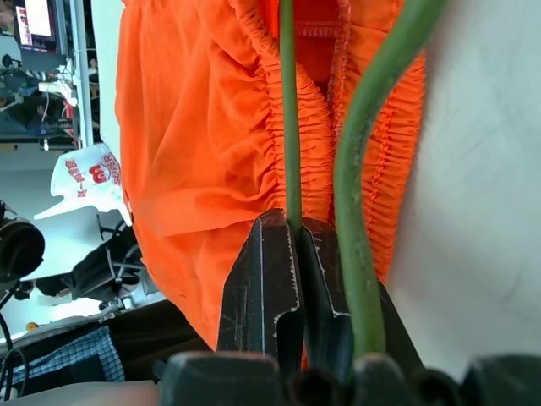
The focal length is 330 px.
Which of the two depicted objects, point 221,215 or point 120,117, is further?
point 120,117

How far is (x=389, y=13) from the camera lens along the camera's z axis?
0.09 meters

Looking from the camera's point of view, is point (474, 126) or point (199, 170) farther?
point (199, 170)

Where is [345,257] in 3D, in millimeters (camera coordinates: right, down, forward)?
(15, 11, 64)

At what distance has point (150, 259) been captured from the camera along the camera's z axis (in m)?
0.23

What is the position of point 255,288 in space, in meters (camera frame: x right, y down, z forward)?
(-0.002, 0.016, 0.063)

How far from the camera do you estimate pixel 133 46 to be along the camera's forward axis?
22.8 cm

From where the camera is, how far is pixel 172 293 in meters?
0.21

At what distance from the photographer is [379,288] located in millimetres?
63

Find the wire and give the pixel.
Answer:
[289, 111]

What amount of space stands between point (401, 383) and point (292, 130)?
5.9 cm

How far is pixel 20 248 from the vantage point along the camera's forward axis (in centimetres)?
33.3

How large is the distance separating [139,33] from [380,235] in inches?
7.96

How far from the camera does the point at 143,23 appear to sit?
200mm

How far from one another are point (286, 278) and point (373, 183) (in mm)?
49

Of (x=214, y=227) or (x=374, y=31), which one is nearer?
(x=374, y=31)

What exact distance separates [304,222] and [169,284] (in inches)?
6.22

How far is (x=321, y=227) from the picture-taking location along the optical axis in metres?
0.08
